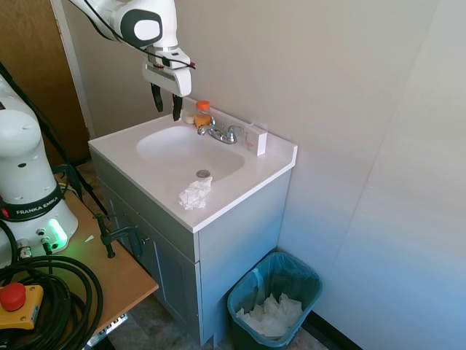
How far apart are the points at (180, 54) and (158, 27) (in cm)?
9.5
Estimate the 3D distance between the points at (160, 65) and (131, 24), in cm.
15.4
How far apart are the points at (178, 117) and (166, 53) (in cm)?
20.0
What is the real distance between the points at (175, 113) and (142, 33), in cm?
25.1
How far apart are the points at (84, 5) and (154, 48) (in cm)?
18.2
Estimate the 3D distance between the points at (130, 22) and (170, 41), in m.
0.127
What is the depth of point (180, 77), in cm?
79.3
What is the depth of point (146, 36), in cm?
70.8
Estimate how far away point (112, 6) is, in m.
0.701
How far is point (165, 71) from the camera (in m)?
0.827
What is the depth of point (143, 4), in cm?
69.3
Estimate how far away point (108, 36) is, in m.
0.750
